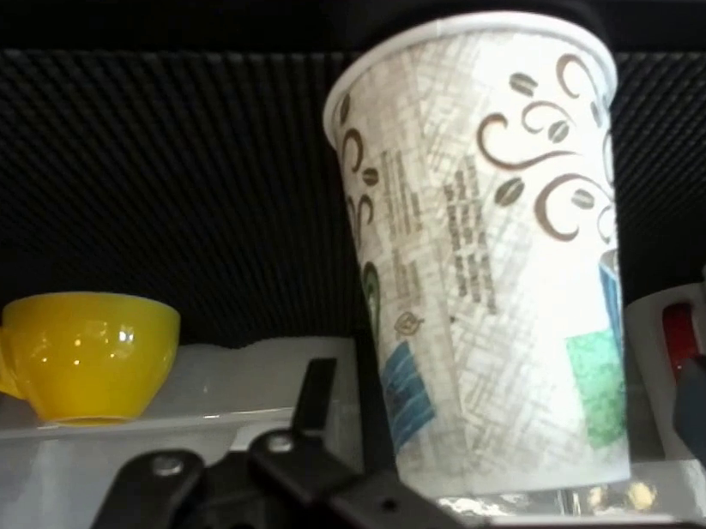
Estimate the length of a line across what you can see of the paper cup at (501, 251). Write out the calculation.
Physical span: about 6.4 cm
Edges: (357, 262), (617, 243)
Span in pixels = sqrt((617 - 357)^2 + (262 - 243)^2) = 261 px
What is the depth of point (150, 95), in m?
0.179
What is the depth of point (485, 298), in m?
0.137
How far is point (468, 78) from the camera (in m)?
0.148
